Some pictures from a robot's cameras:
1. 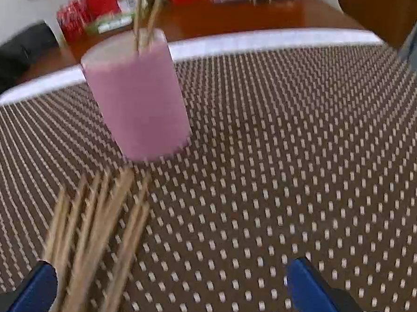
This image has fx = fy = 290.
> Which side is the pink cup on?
Left.
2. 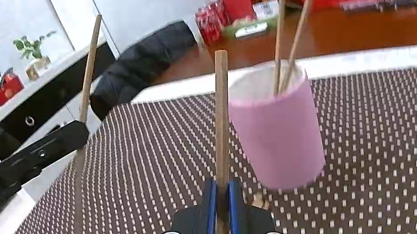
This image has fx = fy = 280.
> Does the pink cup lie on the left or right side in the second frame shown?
Right.
